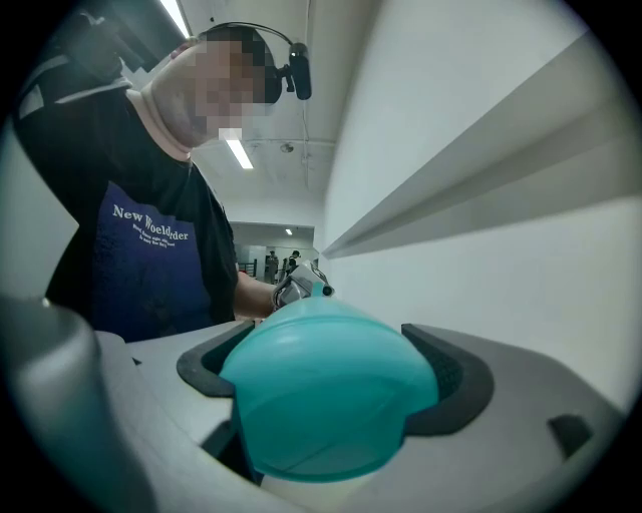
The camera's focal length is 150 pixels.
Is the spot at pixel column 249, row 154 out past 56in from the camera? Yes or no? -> yes
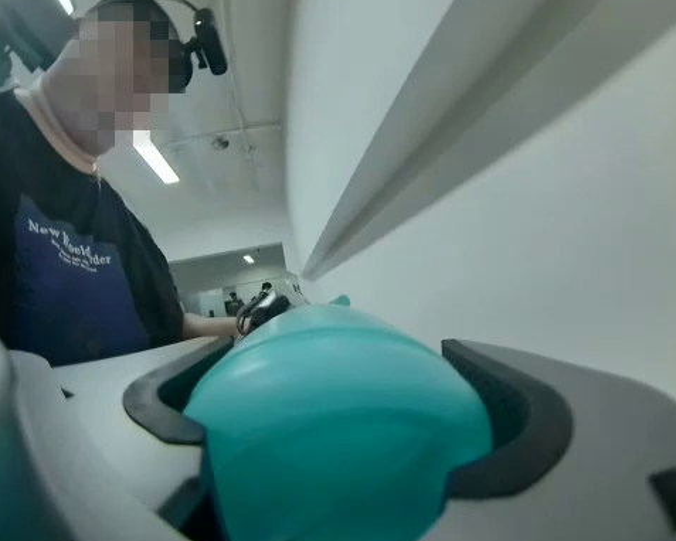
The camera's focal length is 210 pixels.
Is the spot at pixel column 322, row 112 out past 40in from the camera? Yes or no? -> no
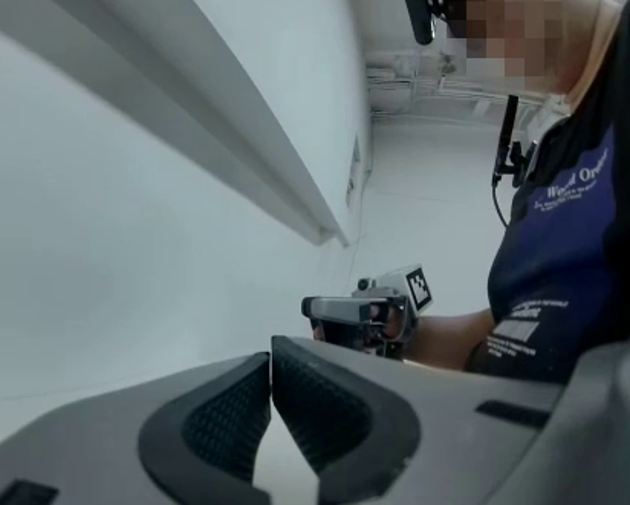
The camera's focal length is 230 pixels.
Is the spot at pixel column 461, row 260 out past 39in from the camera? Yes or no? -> yes
